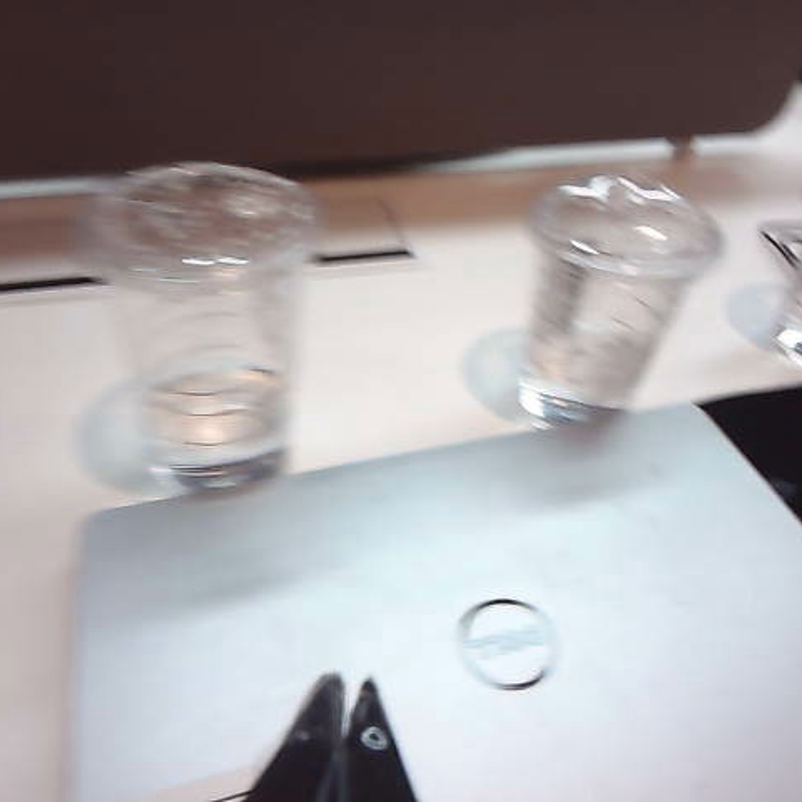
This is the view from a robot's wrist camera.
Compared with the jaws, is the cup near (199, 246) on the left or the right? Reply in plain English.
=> It's left for the cup near (199, 246).
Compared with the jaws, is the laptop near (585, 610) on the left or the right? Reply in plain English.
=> It's right for the laptop.
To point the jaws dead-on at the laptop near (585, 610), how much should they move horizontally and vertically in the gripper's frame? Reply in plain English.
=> The gripper should go 7.6 cm right and 15.4 cm down.
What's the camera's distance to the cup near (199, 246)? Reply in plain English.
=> 28.9 cm.
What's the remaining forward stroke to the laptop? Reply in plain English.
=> 17.5 cm in the pointing direction.
